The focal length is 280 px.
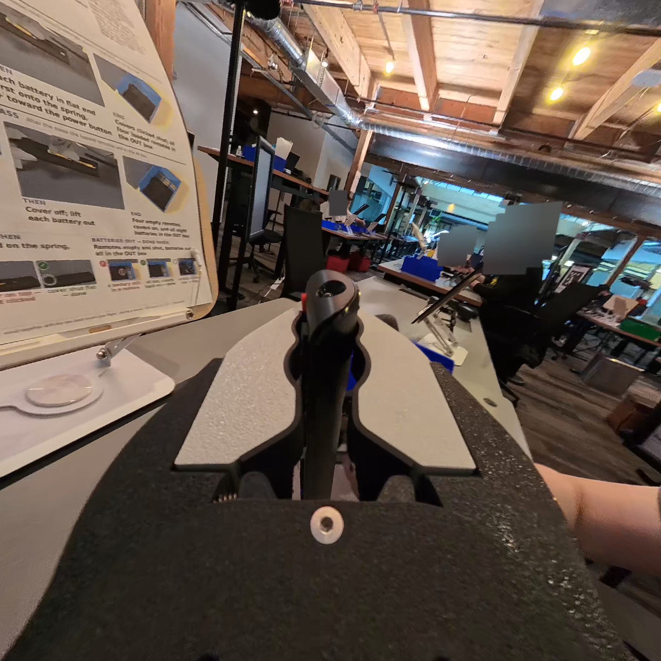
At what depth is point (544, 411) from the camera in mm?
2451

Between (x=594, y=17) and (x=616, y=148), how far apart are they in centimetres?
348.9

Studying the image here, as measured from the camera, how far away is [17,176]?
23.1cm

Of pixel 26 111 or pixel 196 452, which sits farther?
pixel 26 111

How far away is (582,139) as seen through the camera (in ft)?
14.47

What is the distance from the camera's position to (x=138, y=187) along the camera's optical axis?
318 millimetres

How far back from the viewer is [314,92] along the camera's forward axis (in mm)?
4597

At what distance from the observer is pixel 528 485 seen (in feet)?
0.20

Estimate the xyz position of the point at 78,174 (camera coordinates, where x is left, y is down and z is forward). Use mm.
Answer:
(241, -149, 267)

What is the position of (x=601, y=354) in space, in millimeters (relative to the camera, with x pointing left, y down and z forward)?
(-3397, 305, 3495)

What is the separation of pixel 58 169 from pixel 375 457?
14.32 inches

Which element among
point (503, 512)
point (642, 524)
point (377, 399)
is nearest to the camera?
point (503, 512)

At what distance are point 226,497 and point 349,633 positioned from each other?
0.116 ft

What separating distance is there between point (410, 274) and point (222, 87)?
5.12 m

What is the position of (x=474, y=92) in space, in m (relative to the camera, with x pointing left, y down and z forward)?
(-2.439, -4.018, 4.724)

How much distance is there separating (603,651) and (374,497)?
0.31 m

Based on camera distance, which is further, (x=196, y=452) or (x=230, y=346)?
(x=230, y=346)

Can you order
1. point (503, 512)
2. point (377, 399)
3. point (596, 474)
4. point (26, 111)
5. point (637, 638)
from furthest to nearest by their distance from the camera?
point (596, 474)
point (637, 638)
point (26, 111)
point (377, 399)
point (503, 512)

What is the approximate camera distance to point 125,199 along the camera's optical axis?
0.31m

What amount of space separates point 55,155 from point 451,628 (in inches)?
15.48

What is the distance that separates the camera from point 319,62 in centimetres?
416.5

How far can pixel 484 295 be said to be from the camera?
1.97m
